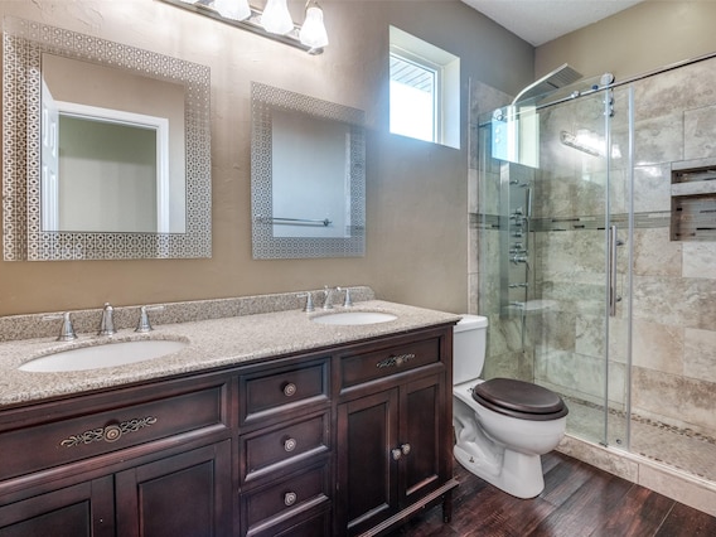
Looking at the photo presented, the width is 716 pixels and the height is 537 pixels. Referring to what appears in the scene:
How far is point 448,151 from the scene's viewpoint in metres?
2.33

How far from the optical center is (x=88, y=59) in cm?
126

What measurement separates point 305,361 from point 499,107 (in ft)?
7.57

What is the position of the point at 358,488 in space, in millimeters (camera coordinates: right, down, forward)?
(1, 737, 1287)

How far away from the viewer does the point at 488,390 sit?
6.11ft

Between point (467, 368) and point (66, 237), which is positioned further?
point (467, 368)

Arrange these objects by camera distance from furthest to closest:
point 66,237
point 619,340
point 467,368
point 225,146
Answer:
point 619,340
point 467,368
point 225,146
point 66,237

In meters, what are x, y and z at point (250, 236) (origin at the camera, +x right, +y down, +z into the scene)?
(-0.45, -0.13, 1.60)

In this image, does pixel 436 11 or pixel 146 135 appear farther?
pixel 436 11

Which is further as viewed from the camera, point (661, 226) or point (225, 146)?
point (661, 226)

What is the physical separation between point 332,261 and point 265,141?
0.61 meters

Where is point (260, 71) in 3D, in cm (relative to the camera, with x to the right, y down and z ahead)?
(-41, -82, 160)

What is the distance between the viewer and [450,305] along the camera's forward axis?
2369 millimetres

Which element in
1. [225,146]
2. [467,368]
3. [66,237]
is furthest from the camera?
[467,368]

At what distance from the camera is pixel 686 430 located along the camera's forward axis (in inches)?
90.4

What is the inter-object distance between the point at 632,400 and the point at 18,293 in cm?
325

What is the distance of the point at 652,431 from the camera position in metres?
2.29

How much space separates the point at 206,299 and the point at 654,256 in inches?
103

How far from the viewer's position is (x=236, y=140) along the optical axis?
1.55m

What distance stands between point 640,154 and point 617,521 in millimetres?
2084

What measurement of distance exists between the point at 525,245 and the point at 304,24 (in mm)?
1988

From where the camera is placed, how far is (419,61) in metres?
2.34

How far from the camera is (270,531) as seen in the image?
3.55 feet
